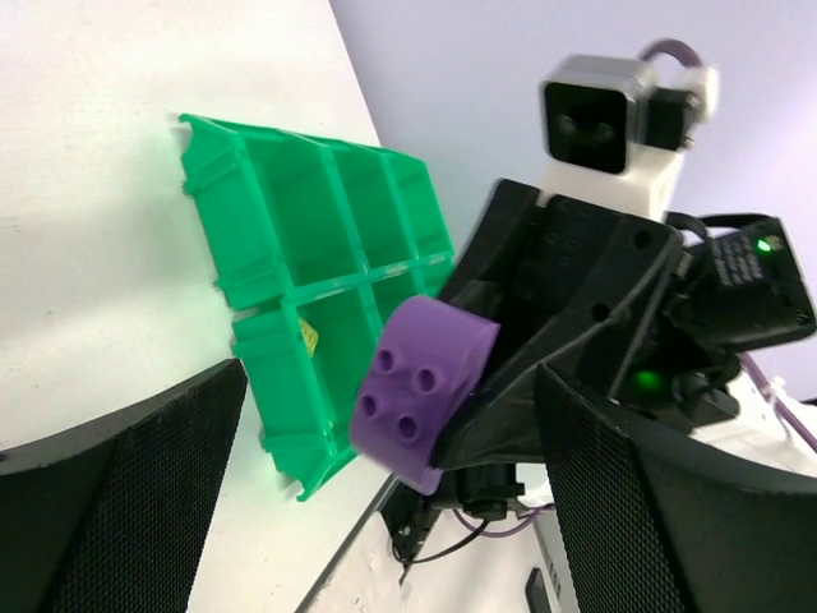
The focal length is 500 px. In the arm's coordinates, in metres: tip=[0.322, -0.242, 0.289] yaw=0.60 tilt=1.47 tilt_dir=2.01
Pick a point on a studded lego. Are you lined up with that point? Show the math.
Studded lego: at (421, 390)
Where the gripper would land if lowered vertically: left of the picture
Gap right in the picture ~ 0.011 m
Gap up in the picture ~ -0.003 m
Picture right, in the arm's axes = (cos(yaw), sin(yaw)) = (cos(0.60), sin(0.60)) = (0.825, 0.565)
Picture up, in the arm's axes = (-sin(yaw), cos(yaw)) = (-0.565, 0.825)
Move = gap right * picture right + gap up * picture up = 0.011 * (0.825, 0.565) + (-0.003) * (-0.565, 0.825) = (0.011, 0.004) m
New position = tip + move = (0.322, -0.242) + (0.011, 0.004) = (0.333, -0.238) m
Distance to move = sqrt(0.011**2 + 0.004**2) = 0.012 m
Lined up (within 0.02 m)? 0.012 < 0.02, so yes
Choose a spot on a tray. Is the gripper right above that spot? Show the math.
Tray: at (319, 254)
Where the gripper would land if lowered vertically: left of the picture
Gap right in the picture ~ 0.191 m
Gap up in the picture ~ 0.237 m
Picture right, in the arm's axes = (cos(yaw), sin(yaw)) = (cos(0.60), sin(0.60)) = (0.825, 0.565)
Picture up, in the arm's axes = (-sin(yaw), cos(yaw)) = (-0.565, 0.825)
Move = gap right * picture right + gap up * picture up = 0.191 * (0.825, 0.565) + 0.237 * (-0.565, 0.825) = (0.024, 0.303) m
New position = tip + move = (0.322, -0.242) + (0.024, 0.303) = (0.346, 0.061) m
Distance to move = sqrt(0.024**2 + 0.303**2) = 0.304 m
Lined up (within 0.02 m)? 0.304 >= 0.02, so no
